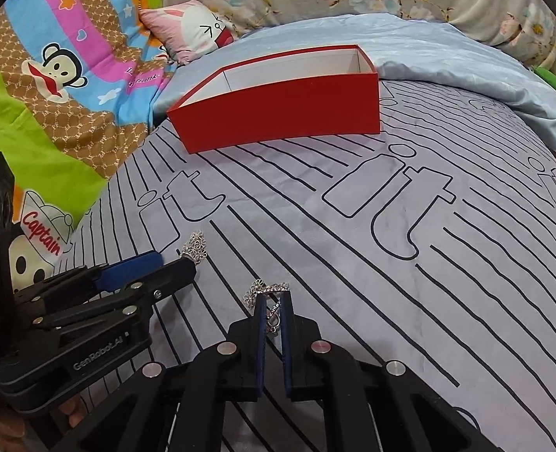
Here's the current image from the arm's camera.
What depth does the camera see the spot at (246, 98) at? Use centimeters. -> 21.3 cm
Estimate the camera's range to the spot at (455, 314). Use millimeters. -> 102 mm
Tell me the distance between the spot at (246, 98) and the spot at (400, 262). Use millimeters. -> 198 mm
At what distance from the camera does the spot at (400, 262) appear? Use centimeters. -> 13.2 cm
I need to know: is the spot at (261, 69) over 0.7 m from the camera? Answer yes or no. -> No
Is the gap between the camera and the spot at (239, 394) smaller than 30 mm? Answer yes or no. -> No
